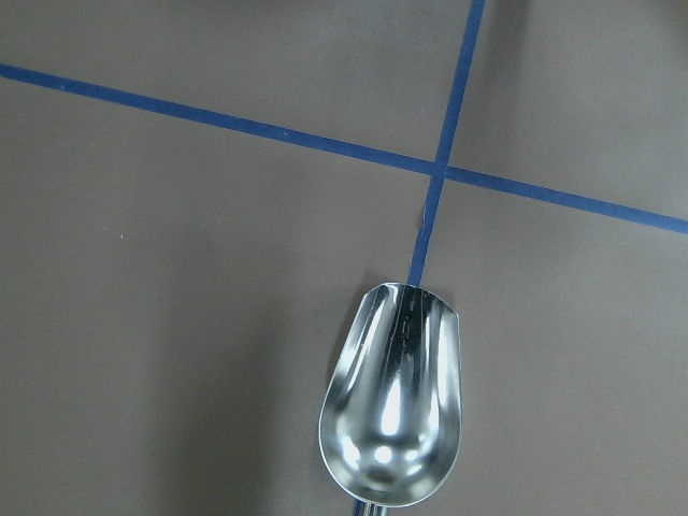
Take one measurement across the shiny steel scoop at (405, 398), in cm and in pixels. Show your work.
Real size ≈ 9.7 cm
Opposite edges: (325, 398), (460, 398)
Size in pixels = 460 - 325 = 135 px
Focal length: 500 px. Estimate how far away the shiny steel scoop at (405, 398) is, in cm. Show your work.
Depth = focal length × real size / size in pixels = 500 × 9.7 / 135 = 35.9 cm
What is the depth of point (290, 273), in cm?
37.3
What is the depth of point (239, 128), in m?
0.37
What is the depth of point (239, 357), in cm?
37.2
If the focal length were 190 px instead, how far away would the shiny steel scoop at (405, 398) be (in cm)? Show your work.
Depth = focal length × real size / size in pixels = 190 × 9.7 / 135 = 13.7 cm
